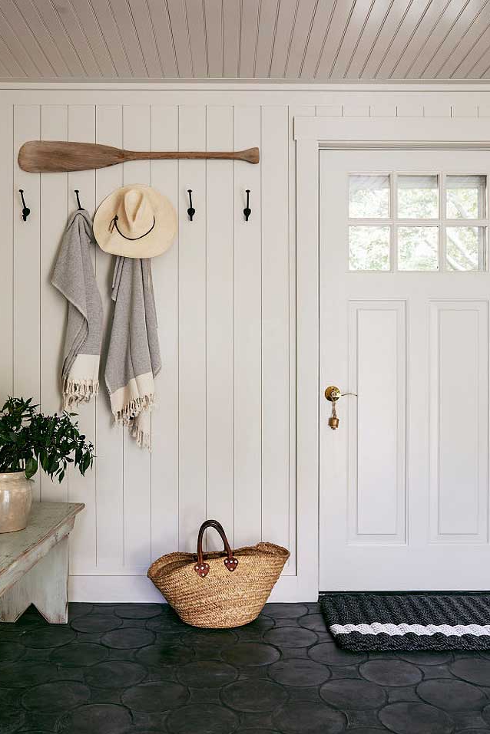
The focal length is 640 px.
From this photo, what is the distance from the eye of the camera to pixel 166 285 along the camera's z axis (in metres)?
2.80

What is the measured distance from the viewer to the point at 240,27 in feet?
7.70

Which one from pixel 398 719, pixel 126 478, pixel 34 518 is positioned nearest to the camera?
pixel 398 719

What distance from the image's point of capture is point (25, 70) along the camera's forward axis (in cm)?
270

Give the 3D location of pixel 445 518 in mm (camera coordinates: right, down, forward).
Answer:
(900, 684, 2874)

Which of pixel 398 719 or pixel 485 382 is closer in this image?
pixel 398 719

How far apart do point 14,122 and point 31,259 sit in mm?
605

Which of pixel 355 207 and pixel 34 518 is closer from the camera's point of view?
pixel 34 518

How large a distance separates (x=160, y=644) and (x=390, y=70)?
97.3 inches

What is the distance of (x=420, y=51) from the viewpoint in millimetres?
2544

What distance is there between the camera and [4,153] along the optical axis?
2796 millimetres

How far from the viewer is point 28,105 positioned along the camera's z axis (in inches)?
110

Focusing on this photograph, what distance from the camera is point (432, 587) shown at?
9.35ft

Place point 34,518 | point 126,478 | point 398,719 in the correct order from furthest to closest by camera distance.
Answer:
point 126,478 > point 34,518 > point 398,719

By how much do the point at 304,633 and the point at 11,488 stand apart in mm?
1211

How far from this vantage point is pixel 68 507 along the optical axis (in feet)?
8.34

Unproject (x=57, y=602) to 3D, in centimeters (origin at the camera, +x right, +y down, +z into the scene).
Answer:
(-73, 92, 249)

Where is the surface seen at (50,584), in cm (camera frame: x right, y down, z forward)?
(-76, 85, 249)

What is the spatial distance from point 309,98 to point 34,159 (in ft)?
4.02

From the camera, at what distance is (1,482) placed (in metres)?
2.13

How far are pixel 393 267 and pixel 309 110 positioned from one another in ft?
2.58

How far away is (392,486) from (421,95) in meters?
1.75
